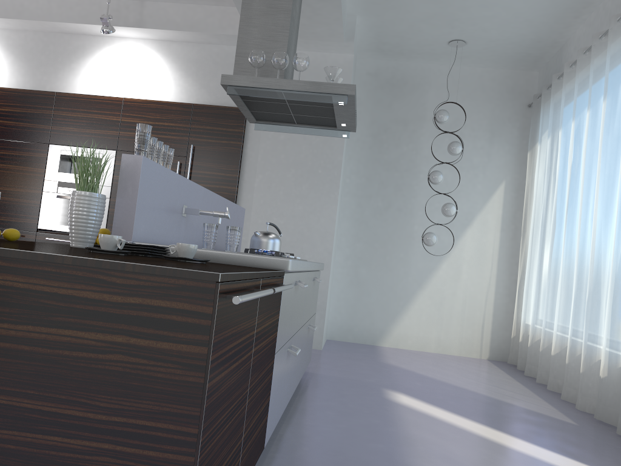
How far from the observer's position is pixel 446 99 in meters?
6.59

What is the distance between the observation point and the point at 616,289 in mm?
3787

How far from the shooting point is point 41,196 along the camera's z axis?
6019 mm

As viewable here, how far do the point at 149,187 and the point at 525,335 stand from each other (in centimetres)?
456

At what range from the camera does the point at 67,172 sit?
6.20 m

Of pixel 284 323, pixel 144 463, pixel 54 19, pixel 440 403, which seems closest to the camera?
pixel 144 463

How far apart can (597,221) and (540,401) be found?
1.50 meters

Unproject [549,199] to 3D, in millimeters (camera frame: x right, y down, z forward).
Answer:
(2404, -339, 5419)

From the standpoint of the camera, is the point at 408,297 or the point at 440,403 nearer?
the point at 440,403

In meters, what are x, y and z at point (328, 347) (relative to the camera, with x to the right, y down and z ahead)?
(0.20, 1.26, 5.92)

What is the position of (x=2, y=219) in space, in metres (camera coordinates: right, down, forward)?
(-3.46, -0.15, 6.03)

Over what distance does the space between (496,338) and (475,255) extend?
101cm

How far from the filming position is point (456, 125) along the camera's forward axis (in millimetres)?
6559

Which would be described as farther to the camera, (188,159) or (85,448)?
(188,159)

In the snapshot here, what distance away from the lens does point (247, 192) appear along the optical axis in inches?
231

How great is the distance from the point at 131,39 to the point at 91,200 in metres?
4.43

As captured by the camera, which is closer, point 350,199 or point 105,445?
point 105,445

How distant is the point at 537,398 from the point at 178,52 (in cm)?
503

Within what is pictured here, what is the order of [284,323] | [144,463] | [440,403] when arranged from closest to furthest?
[144,463]
[284,323]
[440,403]

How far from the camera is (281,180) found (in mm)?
5835

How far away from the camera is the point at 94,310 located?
1.29 m

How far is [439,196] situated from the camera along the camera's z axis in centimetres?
652

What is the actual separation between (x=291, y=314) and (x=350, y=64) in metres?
3.85
